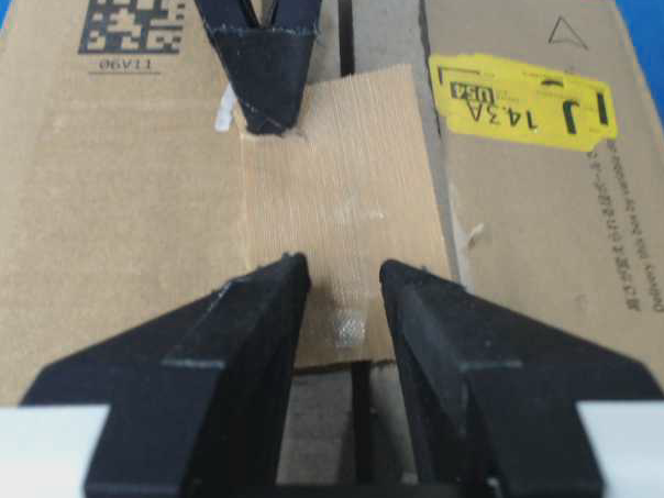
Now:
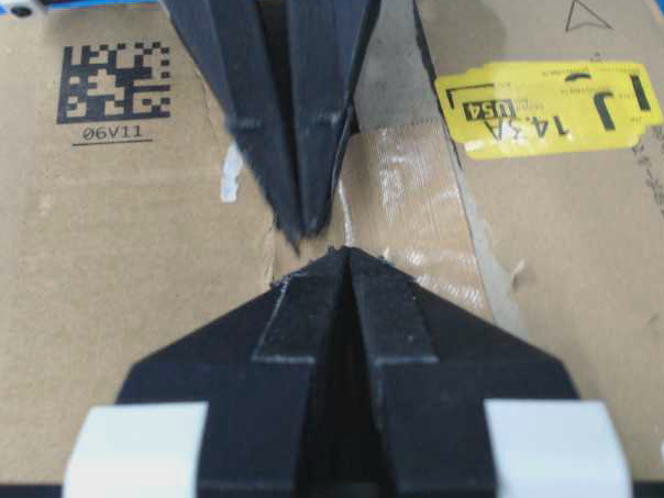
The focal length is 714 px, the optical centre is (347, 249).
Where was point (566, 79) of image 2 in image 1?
[542, 83]
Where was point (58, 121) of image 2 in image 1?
[79, 51]
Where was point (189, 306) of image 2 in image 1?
[174, 220]
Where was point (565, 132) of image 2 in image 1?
[534, 127]
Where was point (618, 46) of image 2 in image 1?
[590, 67]
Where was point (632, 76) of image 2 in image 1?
[598, 93]
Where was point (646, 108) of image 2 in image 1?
[605, 123]
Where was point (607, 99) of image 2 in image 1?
[574, 107]
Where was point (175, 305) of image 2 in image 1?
[161, 217]
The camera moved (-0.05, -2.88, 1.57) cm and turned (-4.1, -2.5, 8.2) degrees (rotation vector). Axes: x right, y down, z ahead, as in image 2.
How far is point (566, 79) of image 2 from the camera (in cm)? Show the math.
In image 1: (542, 83)
Lens distortion: small
Without the rotation = (542, 83) rotated by (4.1, 2.5, -8.2) degrees = (550, -4)
Parallax in y = -4 - 79 = -83 px
Pixels from centre = -4 - 249 = -253 px
Depth = (focal length * move down - pixels from centre * move ahead) / parallax = (714 * (-2.88) - (-253) * 1.57) / (-83) = (-2056.32 - (-397.21)) / (-83) = -1659.11 / (-83) = 20.0 cm
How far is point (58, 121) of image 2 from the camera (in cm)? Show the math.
In image 1: (79, 51)
Lens distortion: small
Without the rotation = (79, 51) rotated by (4.1, 2.5, -8.2) degrees = (80, 37)
Parallax in y = 37 - 121 = -84 px
Pixels from centre = 37 - 249 = -212 px
Depth = (focal length * move down - pixels from centre * move ahead) / parallax = (714 * (-2.88) - (-212) * 1.57) / (-84) = (-2056.32 - (-332.84)) / (-84) = -1723.48 / (-84) = 20.5 cm
